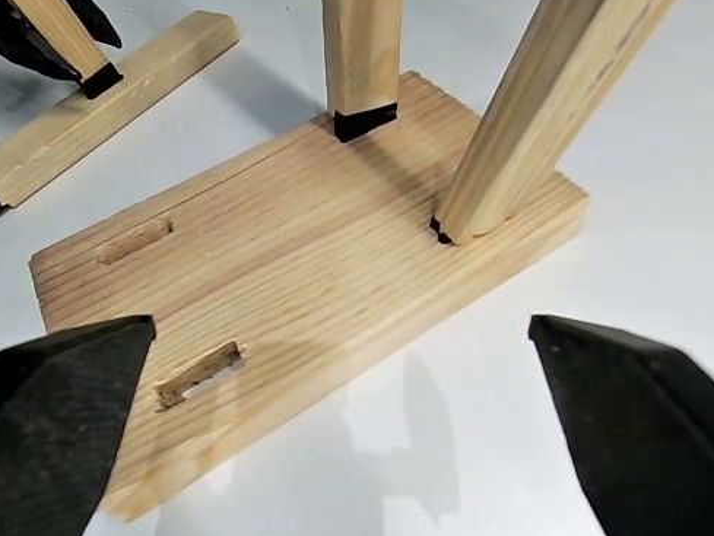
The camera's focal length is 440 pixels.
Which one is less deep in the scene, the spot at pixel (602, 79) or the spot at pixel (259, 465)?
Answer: spot at pixel (602, 79)
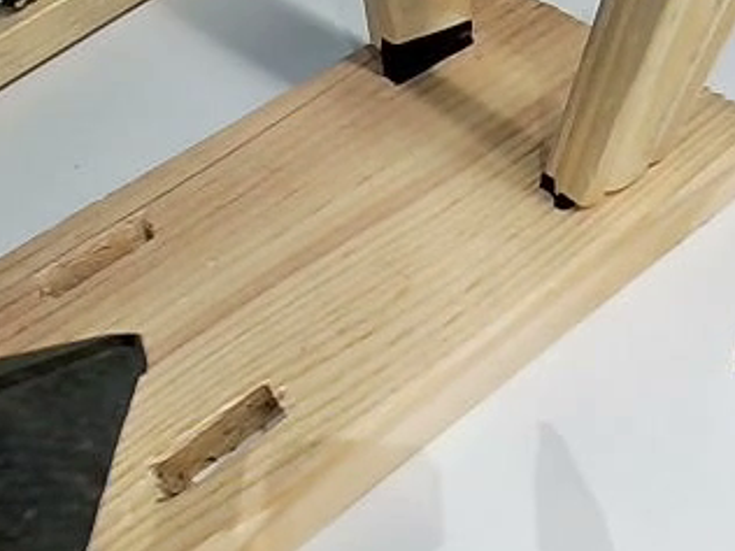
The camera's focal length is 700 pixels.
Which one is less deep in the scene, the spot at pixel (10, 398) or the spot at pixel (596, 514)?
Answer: spot at pixel (10, 398)
